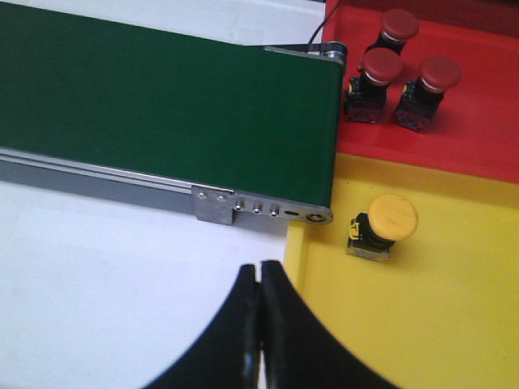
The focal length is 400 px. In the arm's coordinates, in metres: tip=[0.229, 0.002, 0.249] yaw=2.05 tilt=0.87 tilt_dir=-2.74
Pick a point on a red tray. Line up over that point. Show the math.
Red tray: pixel (473, 135)
Going straight down, the gripper lands at: (242, 367)
Offset right in the image ≈ 0.246 m
Offset up in the image ≈ 0.226 m
Image right, in the arm's axes = (cos(yaw), sin(yaw)) = (cos(2.05), sin(2.05)) = (-0.461, 0.887)
Image up, in the arm's axes = (-sin(yaw), cos(yaw)) = (-0.887, -0.461)
Move = offset right × image right + offset up × image up = 0.246 × (-0.461, 0.887) + 0.226 × (-0.887, -0.461) = (-0.314, 0.114) m
New position = tip + move = (0.229, 0.002) + (-0.314, 0.114) = (-0.085, 0.116) m
Distance to move = √((-0.314)² + 0.114²) = 0.334 m
Lined up to begin with (within 0.02 m)? 0.334 ≥ 0.02, so no
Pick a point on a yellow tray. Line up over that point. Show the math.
Yellow tray: pixel (430, 316)
Going straight down, the gripper lands at: (242, 367)
Offset right in the image ≈ 0.160 m
Offset up in the image ≈ 0.040 m
Image right, in the arm's axes = (cos(yaw), sin(yaw)) = (cos(2.05), sin(2.05)) = (-0.461, 0.887)
Image up, in the arm's axes = (-sin(yaw), cos(yaw)) = (-0.887, -0.461)
Move = offset right × image right + offset up × image up = 0.160 × (-0.461, 0.887) + 0.040 × (-0.887, -0.461) = (-0.109, 0.123) m
New position = tip + move = (0.229, 0.002) + (-0.109, 0.123) = (0.120, 0.125) m
Distance to move = √((-0.109)² + 0.123²) = 0.164 m
Lined up to begin with (within 0.02 m)? 0.164 ≥ 0.02, so no
